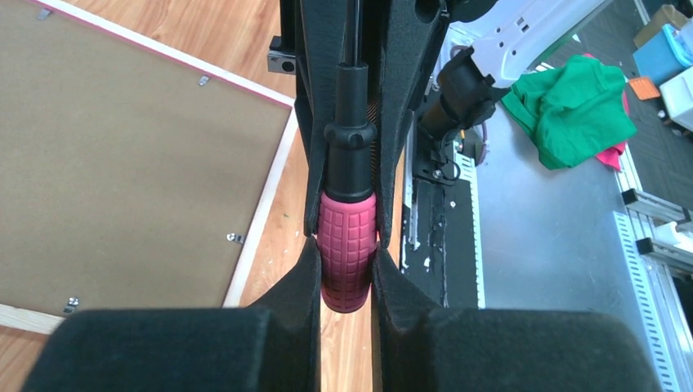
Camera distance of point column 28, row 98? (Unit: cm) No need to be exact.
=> 35cm
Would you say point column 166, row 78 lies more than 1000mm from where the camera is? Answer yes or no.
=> no
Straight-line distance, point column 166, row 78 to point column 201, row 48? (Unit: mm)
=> 79mm
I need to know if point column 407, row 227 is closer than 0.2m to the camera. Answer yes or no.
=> no
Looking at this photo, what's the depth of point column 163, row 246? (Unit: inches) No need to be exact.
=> 14in
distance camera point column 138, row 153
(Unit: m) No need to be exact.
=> 0.37m
